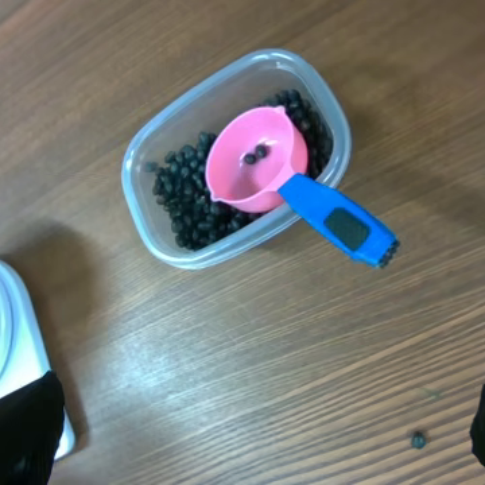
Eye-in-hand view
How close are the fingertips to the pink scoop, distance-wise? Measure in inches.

about 9.8 inches

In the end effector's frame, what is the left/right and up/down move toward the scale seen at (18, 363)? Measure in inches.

left 9.2 inches and down 7.6 inches

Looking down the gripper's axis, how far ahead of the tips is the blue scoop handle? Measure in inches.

about 6.1 inches

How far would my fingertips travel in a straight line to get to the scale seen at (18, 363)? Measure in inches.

about 15.2 inches

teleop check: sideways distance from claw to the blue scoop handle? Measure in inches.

right 1.3 inches

